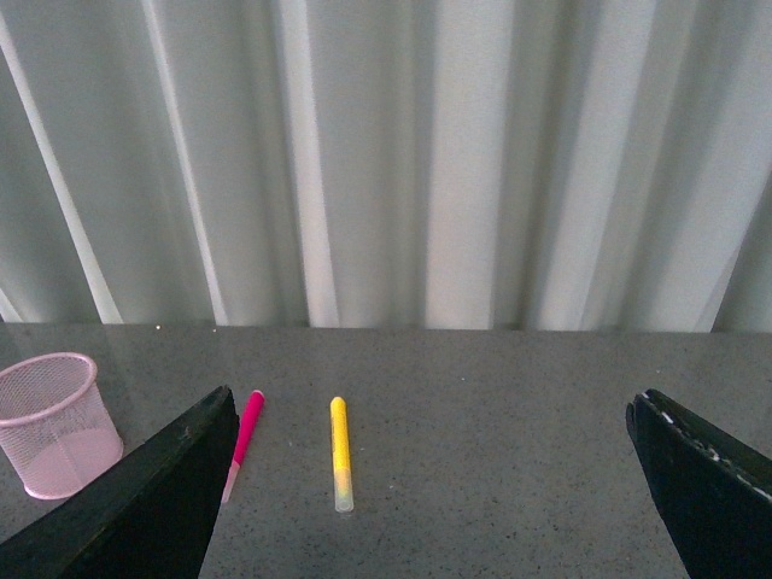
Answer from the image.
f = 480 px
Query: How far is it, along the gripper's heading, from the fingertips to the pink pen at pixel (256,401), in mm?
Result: 310 millimetres
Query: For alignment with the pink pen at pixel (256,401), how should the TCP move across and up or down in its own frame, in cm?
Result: 14.8 centimetres left, then 28.4 centimetres down
